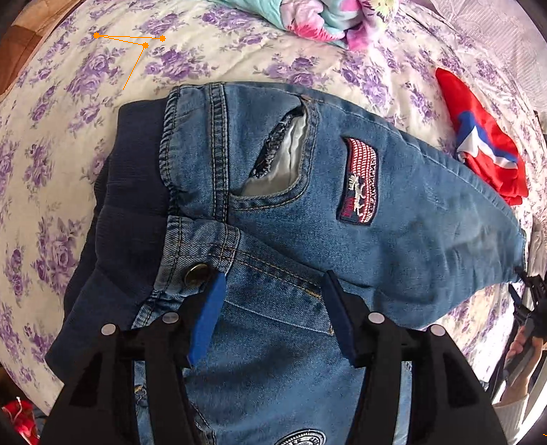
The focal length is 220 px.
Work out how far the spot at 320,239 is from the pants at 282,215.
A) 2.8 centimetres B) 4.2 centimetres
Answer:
A
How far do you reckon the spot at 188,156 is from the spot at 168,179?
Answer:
1.6 centimetres
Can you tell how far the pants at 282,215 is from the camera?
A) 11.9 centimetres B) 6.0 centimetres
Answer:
A
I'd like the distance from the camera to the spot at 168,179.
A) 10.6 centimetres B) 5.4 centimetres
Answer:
A
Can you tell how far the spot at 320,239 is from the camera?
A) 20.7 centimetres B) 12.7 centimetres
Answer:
B
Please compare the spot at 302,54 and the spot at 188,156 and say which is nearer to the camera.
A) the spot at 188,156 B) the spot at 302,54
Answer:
A
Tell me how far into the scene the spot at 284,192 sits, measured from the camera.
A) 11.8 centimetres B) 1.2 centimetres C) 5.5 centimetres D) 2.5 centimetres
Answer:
A
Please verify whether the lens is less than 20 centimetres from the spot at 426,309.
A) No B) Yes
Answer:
B
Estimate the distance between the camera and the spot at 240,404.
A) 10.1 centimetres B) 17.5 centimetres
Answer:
A
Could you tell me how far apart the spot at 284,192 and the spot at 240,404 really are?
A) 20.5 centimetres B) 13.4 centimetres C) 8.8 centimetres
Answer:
B
